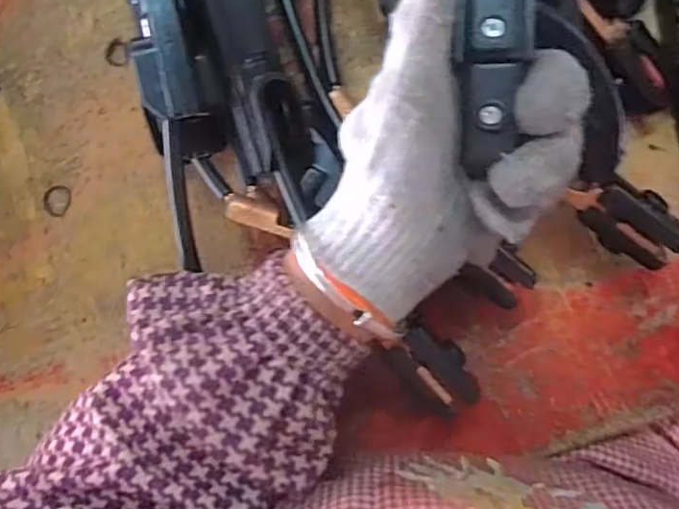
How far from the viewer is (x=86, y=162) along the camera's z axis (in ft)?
1.183

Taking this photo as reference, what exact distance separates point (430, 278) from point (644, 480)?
205 millimetres

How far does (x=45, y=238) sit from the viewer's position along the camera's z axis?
0.373 m

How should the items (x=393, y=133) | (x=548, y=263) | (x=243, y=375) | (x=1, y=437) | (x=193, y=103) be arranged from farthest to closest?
(x=1, y=437) → (x=548, y=263) → (x=193, y=103) → (x=243, y=375) → (x=393, y=133)

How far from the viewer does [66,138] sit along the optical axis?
1.185 feet

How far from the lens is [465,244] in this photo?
273 millimetres

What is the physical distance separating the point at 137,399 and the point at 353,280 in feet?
0.365

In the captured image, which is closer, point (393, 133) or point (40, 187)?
point (393, 133)

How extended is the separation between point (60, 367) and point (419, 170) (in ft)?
0.871

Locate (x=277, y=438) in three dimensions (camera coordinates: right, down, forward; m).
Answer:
(-0.027, 0.075, 0.276)

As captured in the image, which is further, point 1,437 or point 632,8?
point 1,437

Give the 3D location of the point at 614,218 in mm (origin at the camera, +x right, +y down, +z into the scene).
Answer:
(125, -18, 304)

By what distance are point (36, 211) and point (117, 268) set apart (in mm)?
62

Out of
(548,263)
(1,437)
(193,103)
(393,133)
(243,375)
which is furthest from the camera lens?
(1,437)

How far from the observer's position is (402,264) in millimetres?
258

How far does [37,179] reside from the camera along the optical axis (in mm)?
367

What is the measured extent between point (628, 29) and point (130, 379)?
0.286 m

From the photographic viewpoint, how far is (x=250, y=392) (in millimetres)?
267

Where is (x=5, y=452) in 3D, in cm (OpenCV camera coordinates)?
(-20.3, 11.9, 38.7)

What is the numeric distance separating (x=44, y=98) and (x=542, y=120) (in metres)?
0.285

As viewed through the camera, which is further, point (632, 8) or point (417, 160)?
point (632, 8)

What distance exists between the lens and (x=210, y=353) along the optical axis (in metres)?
0.266

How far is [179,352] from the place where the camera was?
0.878 ft
